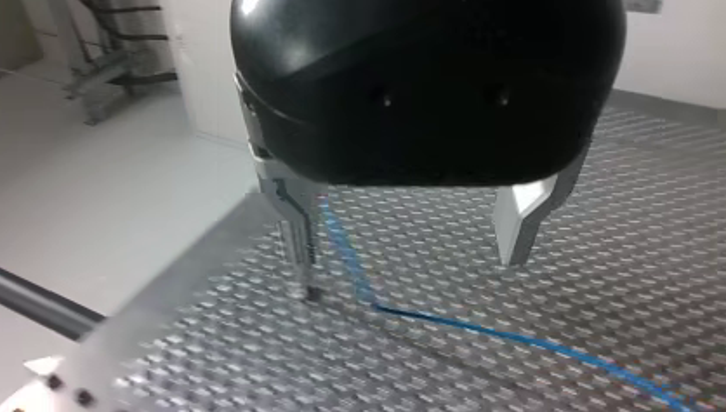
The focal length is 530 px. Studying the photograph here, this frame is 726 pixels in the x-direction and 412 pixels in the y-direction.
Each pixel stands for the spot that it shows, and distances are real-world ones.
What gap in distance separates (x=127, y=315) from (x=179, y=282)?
49mm

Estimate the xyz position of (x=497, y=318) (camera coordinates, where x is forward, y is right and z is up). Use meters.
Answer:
(0.433, 0.111, -0.093)

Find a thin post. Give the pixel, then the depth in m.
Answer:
(310, 289), 0.459 m

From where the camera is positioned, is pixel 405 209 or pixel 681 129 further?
pixel 681 129

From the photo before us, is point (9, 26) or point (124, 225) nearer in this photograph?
point (124, 225)

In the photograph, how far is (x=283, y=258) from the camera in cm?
49.0

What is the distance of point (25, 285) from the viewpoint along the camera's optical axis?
0.50m

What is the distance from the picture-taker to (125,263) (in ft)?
4.76

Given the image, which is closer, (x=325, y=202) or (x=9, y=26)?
(x=325, y=202)

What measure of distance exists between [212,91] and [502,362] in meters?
1.56

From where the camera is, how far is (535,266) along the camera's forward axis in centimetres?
47.9

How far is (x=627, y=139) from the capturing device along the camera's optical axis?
64.4 cm

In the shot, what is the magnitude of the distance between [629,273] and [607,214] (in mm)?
82

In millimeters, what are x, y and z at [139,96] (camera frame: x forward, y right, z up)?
(2169, -905, 443)

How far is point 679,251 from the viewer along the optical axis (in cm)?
49.3

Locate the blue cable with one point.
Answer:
(480, 329)

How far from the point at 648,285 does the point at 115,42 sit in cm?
207.4

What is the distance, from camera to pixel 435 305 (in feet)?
1.46

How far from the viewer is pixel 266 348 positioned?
1.354 feet
